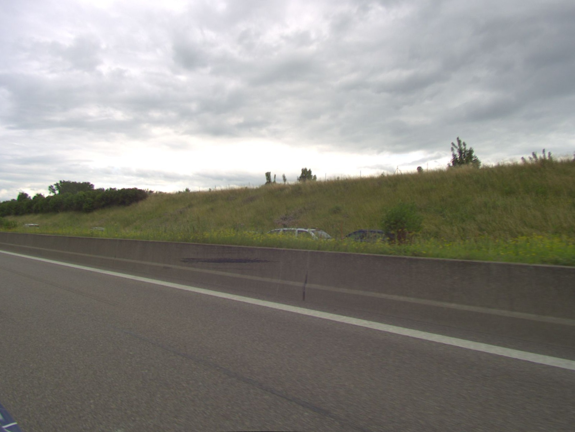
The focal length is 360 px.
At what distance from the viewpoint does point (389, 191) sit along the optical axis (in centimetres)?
4359

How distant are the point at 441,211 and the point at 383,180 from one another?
11766 millimetres

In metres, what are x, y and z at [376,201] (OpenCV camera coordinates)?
(10.43, -1.70, 43.05)

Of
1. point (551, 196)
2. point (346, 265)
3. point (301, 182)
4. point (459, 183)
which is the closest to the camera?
point (346, 265)

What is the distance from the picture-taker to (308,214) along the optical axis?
152 feet

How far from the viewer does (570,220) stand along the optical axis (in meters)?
28.7

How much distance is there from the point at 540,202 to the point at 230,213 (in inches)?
1535

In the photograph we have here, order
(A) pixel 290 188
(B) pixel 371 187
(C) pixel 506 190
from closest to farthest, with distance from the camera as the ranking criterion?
1. (C) pixel 506 190
2. (B) pixel 371 187
3. (A) pixel 290 188

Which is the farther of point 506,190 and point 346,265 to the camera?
point 506,190

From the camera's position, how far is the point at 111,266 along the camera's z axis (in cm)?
1124

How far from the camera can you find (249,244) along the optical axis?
26.7 feet

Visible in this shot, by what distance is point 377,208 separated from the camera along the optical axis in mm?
40162

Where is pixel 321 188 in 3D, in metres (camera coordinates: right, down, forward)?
(4.74, -3.78, 51.86)

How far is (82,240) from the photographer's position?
1300cm

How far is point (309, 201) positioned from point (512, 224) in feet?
81.1

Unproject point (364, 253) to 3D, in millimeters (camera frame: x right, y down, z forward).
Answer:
(1304, 625, 6216)

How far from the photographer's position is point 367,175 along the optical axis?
48862 millimetres

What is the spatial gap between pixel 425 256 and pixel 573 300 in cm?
189

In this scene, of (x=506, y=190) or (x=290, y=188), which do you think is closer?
(x=506, y=190)

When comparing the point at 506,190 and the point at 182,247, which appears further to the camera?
the point at 506,190

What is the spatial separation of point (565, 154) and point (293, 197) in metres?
31.1

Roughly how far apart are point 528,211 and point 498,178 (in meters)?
7.54

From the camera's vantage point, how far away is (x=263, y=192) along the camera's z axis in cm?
5952
